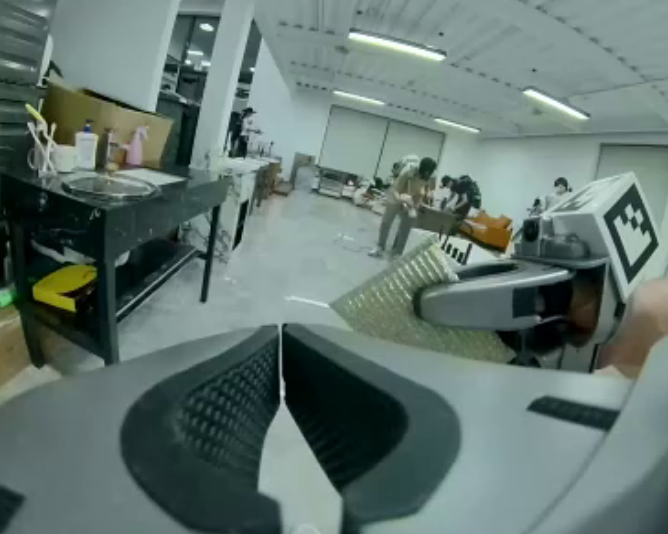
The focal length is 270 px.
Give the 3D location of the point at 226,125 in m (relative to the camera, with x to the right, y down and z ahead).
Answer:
(-1.022, -1.356, 2.280)

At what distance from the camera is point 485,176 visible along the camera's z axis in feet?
18.07

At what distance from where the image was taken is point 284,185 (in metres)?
5.06

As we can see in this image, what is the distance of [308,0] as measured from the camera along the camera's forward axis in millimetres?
2310

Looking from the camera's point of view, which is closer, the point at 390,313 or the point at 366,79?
the point at 390,313

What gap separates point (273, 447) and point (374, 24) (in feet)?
13.69

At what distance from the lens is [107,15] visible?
0.98 m

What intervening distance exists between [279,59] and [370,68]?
1.69 meters

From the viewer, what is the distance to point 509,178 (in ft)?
17.12

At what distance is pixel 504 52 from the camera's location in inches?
103.95

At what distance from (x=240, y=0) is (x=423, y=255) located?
2988mm

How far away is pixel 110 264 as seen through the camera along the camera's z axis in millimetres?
616

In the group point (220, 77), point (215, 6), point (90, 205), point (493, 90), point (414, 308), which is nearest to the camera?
point (414, 308)

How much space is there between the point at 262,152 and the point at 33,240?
14.147 feet

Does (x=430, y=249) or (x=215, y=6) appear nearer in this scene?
(x=430, y=249)

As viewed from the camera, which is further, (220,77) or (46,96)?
(220,77)

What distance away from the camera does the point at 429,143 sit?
5108 mm

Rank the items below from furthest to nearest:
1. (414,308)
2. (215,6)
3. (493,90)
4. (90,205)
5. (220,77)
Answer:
1. (493,90)
2. (215,6)
3. (220,77)
4. (90,205)
5. (414,308)

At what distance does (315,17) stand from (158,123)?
2.99 m

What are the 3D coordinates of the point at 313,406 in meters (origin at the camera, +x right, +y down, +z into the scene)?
(-0.006, 0.049, 0.096)

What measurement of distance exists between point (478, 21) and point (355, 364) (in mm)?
3667

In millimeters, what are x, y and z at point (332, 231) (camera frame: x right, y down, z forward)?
(-20, -537, 4242)

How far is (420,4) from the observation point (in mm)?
2091
